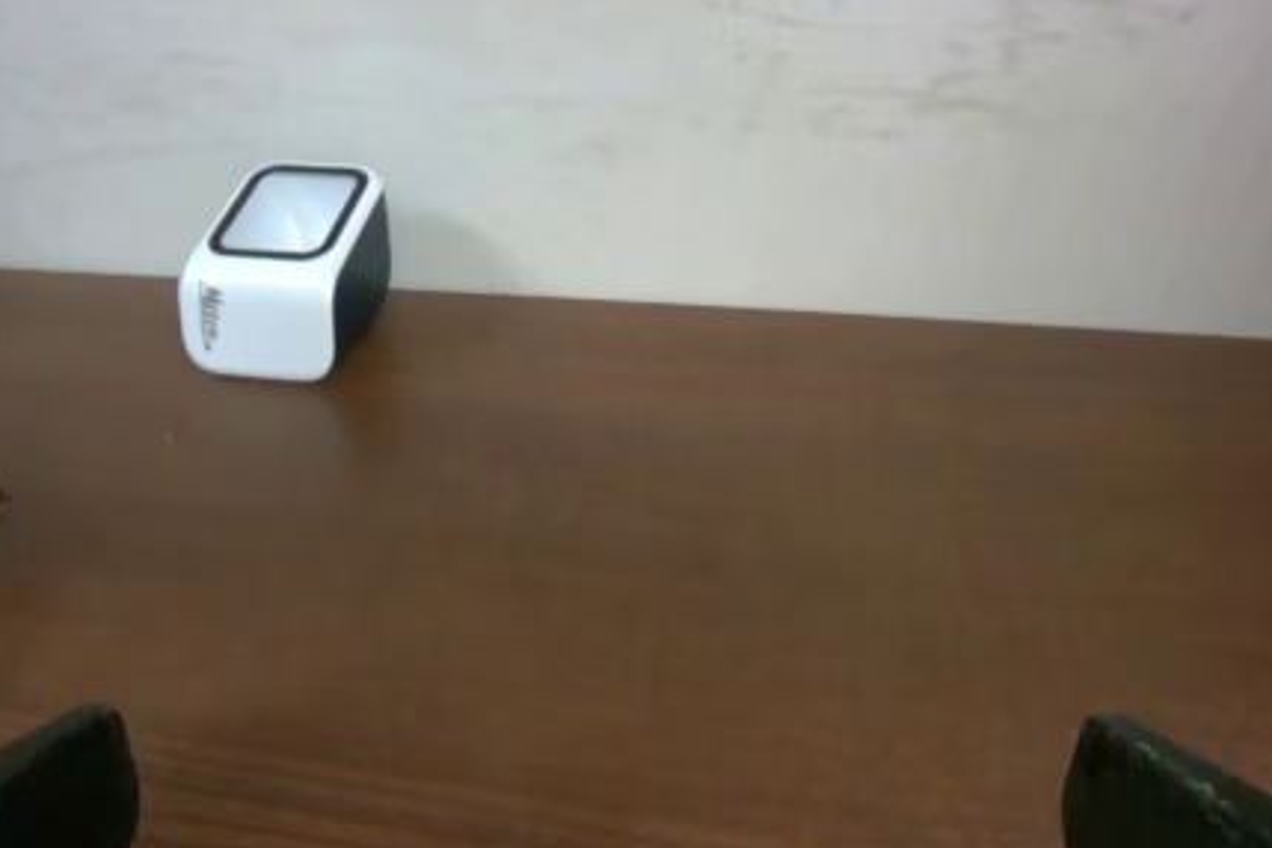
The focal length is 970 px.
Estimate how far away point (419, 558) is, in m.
0.399
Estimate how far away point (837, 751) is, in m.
0.313
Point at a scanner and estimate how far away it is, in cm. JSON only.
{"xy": [286, 268], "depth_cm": 51.5}
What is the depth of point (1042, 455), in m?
0.473
